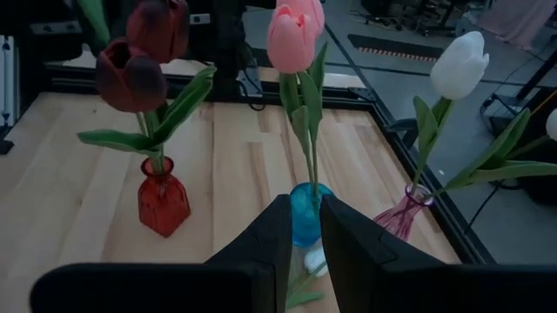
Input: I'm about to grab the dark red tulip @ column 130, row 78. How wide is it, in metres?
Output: My estimate is 0.037 m.
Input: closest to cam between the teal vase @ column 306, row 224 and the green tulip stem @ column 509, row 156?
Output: The green tulip stem is the nearer one.
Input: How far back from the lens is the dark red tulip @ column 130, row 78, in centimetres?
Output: Roughly 13.4 cm.
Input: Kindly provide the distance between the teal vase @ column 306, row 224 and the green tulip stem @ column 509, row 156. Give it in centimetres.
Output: approx 22.4 cm
